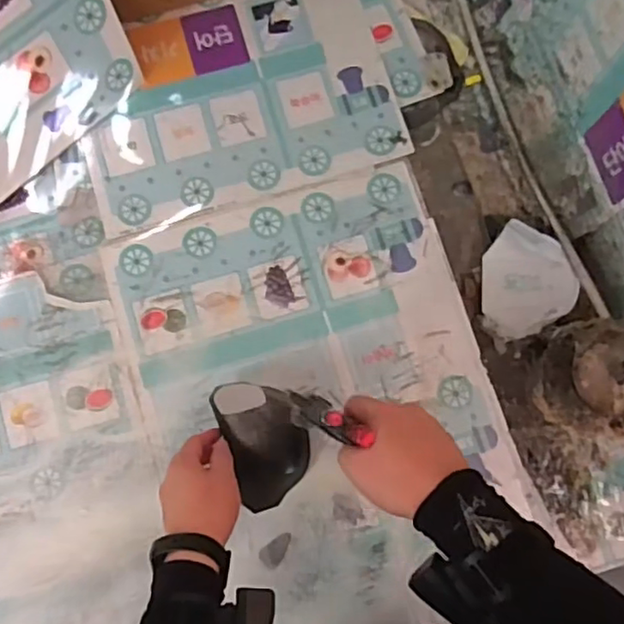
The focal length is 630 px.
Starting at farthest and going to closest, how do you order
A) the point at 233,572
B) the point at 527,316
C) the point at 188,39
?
the point at 188,39, the point at 527,316, the point at 233,572

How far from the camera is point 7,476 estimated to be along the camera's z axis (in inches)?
26.85

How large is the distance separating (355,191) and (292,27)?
24.1 cm

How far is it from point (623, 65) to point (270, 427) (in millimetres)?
505

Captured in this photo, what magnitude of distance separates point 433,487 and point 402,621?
295 mm

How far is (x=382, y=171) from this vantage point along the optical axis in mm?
790

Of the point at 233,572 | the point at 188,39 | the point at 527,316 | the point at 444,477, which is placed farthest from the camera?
the point at 188,39

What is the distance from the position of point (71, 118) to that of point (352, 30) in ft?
1.226

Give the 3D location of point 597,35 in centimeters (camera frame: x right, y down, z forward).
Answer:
(28.0, -27.1, 65.7)

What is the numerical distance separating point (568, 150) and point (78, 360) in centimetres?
61.5

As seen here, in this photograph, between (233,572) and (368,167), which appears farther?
(368,167)

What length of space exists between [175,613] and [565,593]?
0.907ft

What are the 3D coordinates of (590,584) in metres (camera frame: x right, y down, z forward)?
(0.180, 0.177, 0.406)

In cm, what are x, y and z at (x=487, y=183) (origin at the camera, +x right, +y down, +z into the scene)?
(21.5, -15.7, 79.8)

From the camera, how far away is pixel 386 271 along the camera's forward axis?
0.758 meters

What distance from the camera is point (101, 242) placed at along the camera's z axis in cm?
75.5

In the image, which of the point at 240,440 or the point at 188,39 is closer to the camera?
the point at 240,440

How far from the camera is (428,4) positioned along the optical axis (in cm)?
85.7

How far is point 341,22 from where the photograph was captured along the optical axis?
0.841 metres

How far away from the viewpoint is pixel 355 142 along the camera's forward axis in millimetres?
794

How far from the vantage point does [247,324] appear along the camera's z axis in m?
0.737

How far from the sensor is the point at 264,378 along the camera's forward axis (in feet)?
2.376

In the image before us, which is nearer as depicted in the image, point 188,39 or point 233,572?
point 233,572
